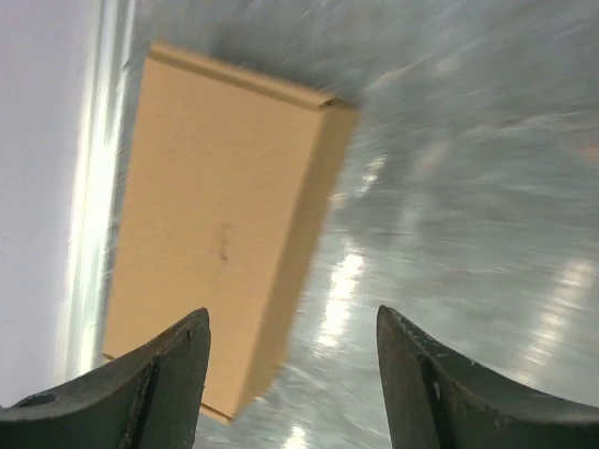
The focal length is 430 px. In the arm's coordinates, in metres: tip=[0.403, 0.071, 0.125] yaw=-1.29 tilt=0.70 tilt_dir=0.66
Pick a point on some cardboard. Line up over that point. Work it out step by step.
Cardboard: at (237, 153)
Where the gripper would land: (347, 257)
Offset right in the image ≈ -0.043 m
Offset up in the image ≈ 0.057 m
Image right, in the arm's axes = (cos(yaw), sin(yaw)) = (cos(-1.29), sin(-1.29)) = (0.277, -0.961)
Image up, in the arm's axes = (-sin(yaw), cos(yaw)) = (0.961, 0.277)
Move = offset right * image right + offset up * image up = -0.043 * (0.277, -0.961) + 0.057 * (0.961, 0.277) = (0.043, 0.057) m
New position = tip + move = (0.403, 0.071) + (0.043, 0.057) = (0.446, 0.128) m
Length of the move = sqrt(0.043^2 + 0.057^2) = 0.071 m
Lined up before the move (within 0.02 m)? 0.071 >= 0.02, so no
